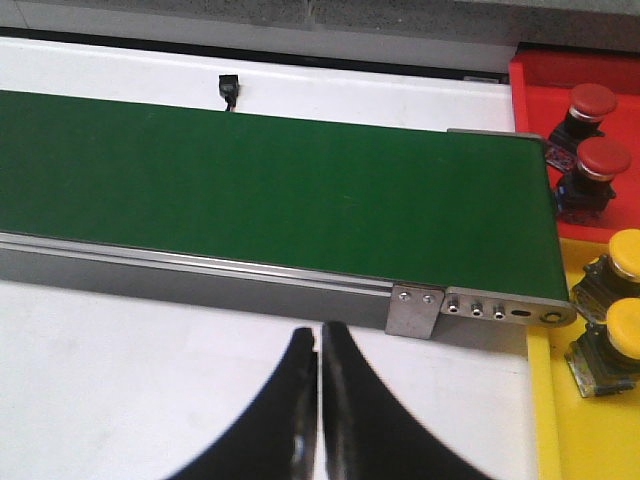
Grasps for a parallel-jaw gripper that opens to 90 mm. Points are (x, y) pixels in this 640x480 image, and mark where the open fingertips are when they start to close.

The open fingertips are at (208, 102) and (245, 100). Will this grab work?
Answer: No

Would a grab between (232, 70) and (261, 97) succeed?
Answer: No

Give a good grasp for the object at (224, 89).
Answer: [[210, 92], [247, 91]]

